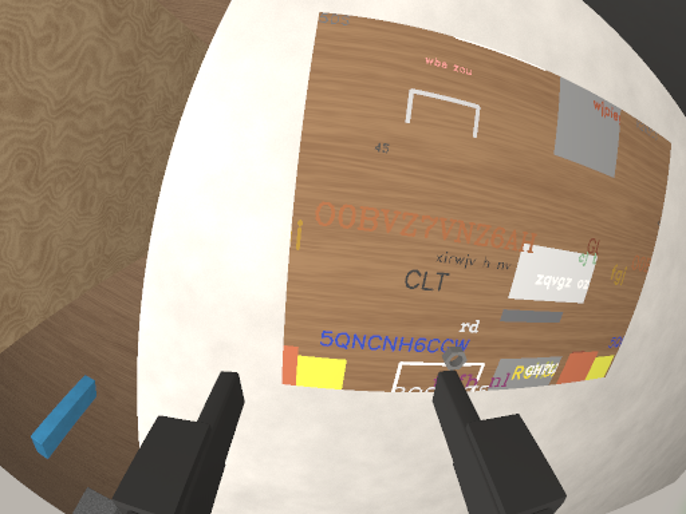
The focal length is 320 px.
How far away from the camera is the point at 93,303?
1115mm

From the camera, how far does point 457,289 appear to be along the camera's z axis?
170mm

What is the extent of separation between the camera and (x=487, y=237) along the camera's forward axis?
16.2 centimetres

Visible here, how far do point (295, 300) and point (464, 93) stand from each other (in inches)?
5.49

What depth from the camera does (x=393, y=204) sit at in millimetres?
155

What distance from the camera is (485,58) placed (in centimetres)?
13.3

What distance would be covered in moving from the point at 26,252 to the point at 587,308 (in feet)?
2.183

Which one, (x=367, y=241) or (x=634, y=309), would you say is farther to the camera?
(x=634, y=309)

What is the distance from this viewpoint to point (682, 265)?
0.589ft

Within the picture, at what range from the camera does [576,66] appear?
134 millimetres

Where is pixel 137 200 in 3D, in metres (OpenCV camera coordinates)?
(-0.480, -0.133, 0.632)

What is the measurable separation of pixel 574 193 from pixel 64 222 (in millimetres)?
656

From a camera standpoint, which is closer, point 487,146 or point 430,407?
point 487,146

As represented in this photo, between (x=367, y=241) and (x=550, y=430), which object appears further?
(x=550, y=430)

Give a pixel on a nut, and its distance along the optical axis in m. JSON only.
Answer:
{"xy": [457, 360], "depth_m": 0.181}

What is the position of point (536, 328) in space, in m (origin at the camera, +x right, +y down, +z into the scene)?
(0.128, 0.047, 0.181)

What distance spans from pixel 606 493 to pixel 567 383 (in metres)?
0.421

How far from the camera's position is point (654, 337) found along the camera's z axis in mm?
201
